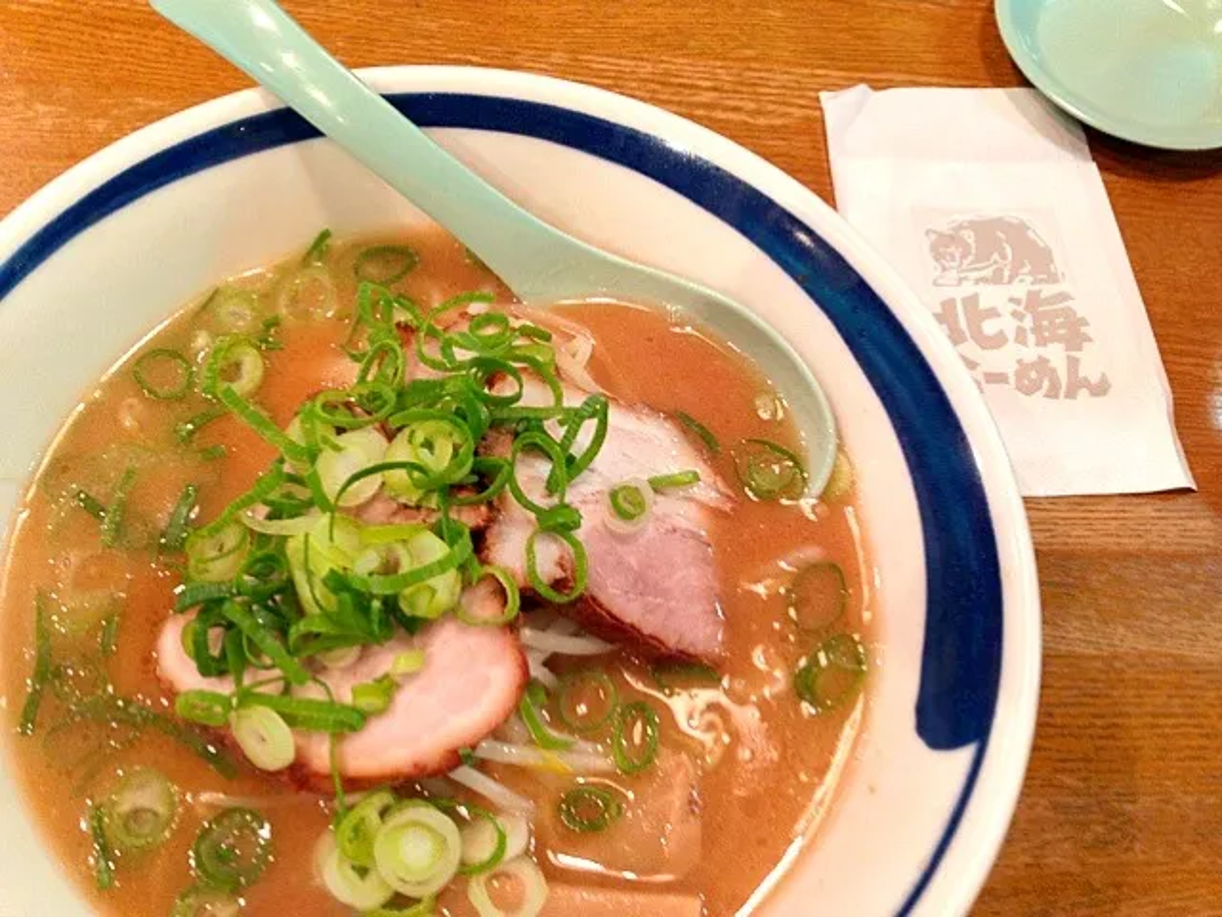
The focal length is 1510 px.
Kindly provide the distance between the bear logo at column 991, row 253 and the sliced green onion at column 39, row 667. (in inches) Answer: 9.5 inches
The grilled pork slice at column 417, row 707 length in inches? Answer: 2.5 inches
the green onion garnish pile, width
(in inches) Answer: 3.3 inches
